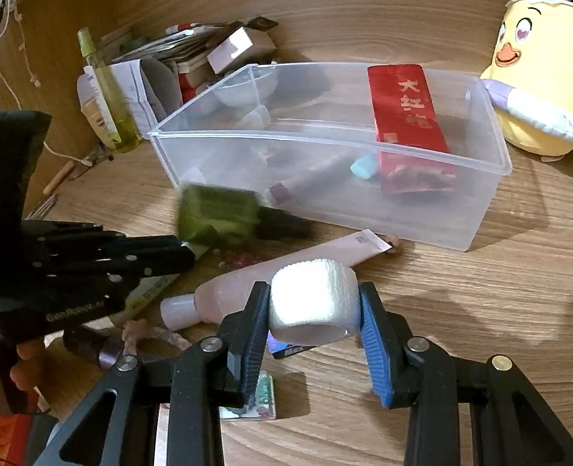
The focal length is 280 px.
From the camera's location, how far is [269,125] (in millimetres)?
334

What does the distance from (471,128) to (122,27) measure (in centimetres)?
64.2

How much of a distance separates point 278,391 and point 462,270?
133 mm

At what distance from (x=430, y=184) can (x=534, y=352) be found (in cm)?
12.0

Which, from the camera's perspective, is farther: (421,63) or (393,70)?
(421,63)

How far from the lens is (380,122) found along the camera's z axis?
0.21 meters

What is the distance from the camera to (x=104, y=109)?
1.113 ft

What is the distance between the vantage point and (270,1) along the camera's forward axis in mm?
307

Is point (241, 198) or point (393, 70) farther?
point (393, 70)

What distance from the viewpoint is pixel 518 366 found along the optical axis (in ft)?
0.34

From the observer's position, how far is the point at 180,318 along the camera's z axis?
6.26 inches

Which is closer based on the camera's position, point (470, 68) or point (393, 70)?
point (393, 70)

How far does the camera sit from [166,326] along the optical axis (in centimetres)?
17.3

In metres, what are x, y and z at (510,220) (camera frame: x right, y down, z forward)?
(0.172, -0.008, 0.169)

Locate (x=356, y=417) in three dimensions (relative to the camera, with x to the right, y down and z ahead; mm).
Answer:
(32, 92, 116)

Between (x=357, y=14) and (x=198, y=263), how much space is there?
0.35 meters

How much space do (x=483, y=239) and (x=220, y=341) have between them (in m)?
0.18

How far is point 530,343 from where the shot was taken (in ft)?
0.36

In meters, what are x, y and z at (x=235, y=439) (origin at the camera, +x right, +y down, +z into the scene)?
(-0.029, 0.108, 0.118)

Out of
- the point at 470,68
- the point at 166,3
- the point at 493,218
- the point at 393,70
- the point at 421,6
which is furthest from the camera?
the point at 166,3

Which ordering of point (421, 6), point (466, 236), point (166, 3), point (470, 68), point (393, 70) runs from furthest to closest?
1. point (166, 3)
2. point (470, 68)
3. point (421, 6)
4. point (393, 70)
5. point (466, 236)

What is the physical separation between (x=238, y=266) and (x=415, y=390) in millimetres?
148

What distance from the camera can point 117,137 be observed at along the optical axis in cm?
37.4
